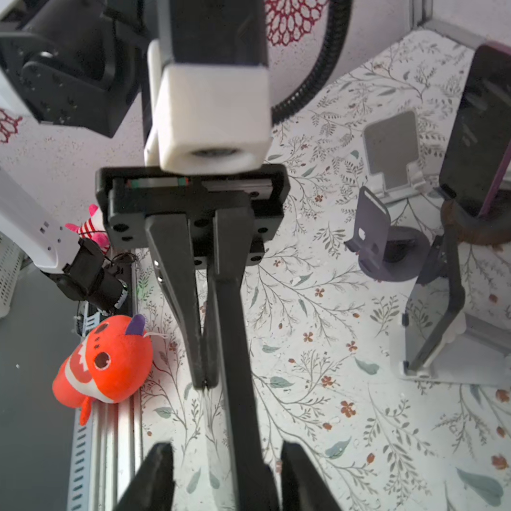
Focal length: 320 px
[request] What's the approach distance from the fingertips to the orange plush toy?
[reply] Something like 10.6 inches.
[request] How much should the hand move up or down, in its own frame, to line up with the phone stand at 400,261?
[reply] It's 3.1 inches down.
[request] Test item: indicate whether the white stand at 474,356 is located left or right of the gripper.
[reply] Right.
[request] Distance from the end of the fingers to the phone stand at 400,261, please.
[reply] It measures 15.5 inches.
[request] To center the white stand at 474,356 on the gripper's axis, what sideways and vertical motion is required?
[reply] You'd move 9.7 inches right and 4.8 inches down.
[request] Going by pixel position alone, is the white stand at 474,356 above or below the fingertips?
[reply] In the image, the white stand at 474,356 is above the fingertips.
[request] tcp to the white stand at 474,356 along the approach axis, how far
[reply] 7.3 inches more.
